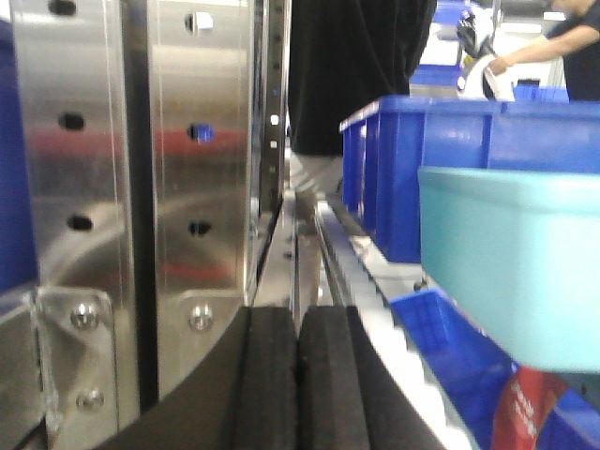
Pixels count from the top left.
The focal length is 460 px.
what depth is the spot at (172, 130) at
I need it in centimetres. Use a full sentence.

The spot at (172, 130) has a depth from the camera of 23.2 cm.

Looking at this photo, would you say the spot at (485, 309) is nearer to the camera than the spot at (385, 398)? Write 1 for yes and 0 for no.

0

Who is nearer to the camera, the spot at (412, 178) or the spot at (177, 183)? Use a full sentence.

For the spot at (412, 178) versus the spot at (177, 183), closer to the camera is the spot at (177, 183).

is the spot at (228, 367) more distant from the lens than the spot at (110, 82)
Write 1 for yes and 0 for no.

0

